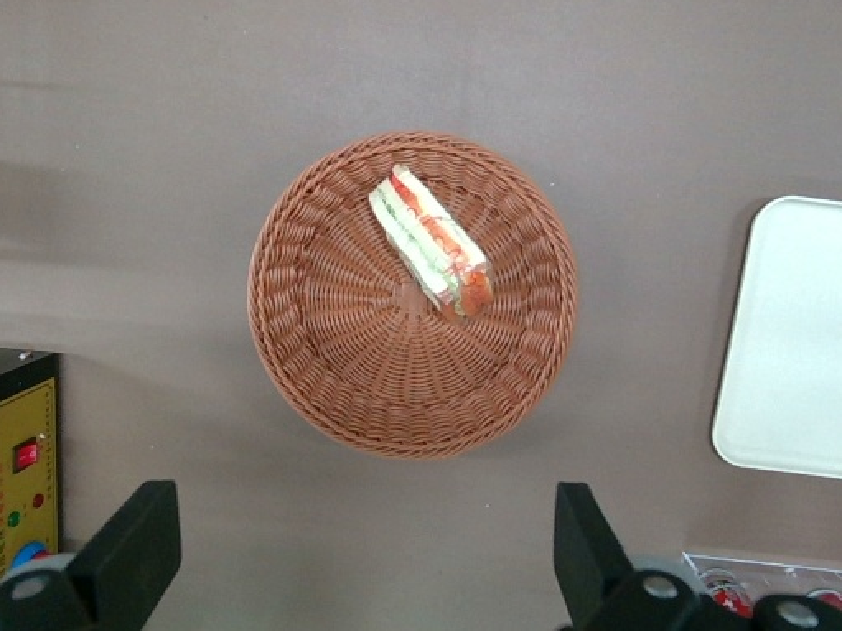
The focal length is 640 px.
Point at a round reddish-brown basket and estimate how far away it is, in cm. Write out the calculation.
Position in the image: (335, 361)
Edge pixels: (247, 294), (575, 294)
Apparent span = 575 - 247 = 328 px
Actual span ≈ 29.2 cm
Depth = focal length × actual span / apparent span = 640 × 29.2 / 328 = 57.0 cm
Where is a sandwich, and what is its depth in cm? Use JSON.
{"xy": [430, 239], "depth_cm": 52.1}
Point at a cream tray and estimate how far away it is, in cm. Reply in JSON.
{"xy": [836, 346], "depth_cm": 61.2}
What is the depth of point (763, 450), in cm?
62.7
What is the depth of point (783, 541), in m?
0.642
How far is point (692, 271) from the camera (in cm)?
61.1
